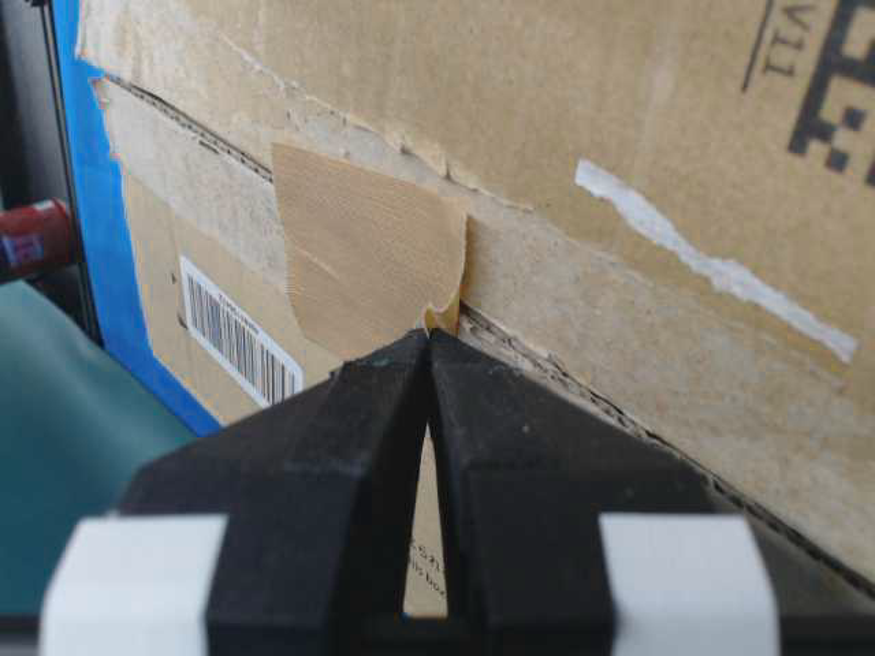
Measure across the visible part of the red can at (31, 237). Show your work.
True size ~ 4.7 cm
Endpoints: (23, 206), (41, 271)
Size in the image = sqrt((41 - 23)**2 + (271 - 206)**2) = 67 px
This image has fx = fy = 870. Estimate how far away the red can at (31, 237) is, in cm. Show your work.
Distance from the camera = focal length * true size / size in the image = 870 * 4.7 / 67 = 61.0 cm
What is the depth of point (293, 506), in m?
0.070
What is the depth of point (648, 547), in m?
0.067
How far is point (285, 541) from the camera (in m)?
0.066
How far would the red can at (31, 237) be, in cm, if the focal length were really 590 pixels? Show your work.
Distance from the camera = focal length * true size / size in the image = 590 * 4.7 / 67 = 41.4 cm
